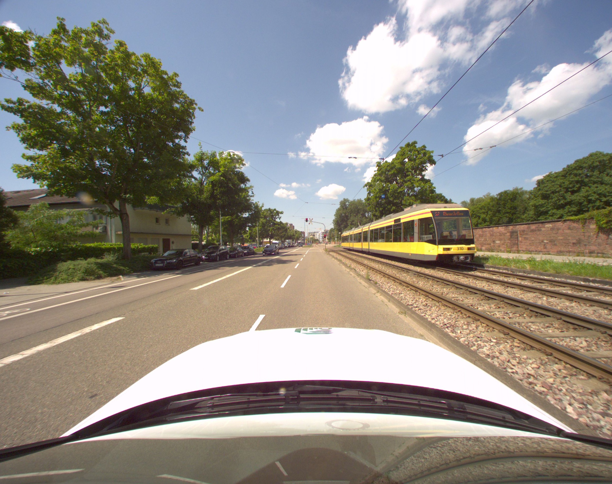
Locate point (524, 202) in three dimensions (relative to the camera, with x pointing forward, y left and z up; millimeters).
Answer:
(68265, -63732, 11094)

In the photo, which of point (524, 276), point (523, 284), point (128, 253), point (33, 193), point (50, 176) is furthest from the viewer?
point (33, 193)

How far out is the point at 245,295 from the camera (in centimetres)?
673

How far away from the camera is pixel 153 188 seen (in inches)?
596

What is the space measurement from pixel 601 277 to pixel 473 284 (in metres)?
3.37

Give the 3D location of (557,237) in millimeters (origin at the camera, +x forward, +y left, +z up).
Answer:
(13576, -14662, 207)

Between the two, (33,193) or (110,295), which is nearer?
(110,295)

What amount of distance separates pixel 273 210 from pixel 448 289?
61.0m

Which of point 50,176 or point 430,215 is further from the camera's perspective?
point 50,176

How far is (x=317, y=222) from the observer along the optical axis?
45812 mm

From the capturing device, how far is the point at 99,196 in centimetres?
1413

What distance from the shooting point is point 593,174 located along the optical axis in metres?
43.8

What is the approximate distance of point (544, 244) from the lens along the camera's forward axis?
47.0 feet

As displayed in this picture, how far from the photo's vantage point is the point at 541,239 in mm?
14595

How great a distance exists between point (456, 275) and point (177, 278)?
12.7 metres

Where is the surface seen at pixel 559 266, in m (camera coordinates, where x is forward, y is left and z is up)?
(8.56, -9.31, -0.97)

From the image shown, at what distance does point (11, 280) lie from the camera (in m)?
11.9

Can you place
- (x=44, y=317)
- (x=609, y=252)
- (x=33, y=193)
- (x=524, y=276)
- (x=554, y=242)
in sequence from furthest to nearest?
(x=33, y=193) → (x=554, y=242) → (x=609, y=252) → (x=524, y=276) → (x=44, y=317)

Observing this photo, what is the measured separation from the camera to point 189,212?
24.5 metres

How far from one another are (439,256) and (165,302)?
1126 centimetres

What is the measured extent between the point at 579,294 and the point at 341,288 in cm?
632

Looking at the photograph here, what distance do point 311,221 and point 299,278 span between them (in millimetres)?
36359
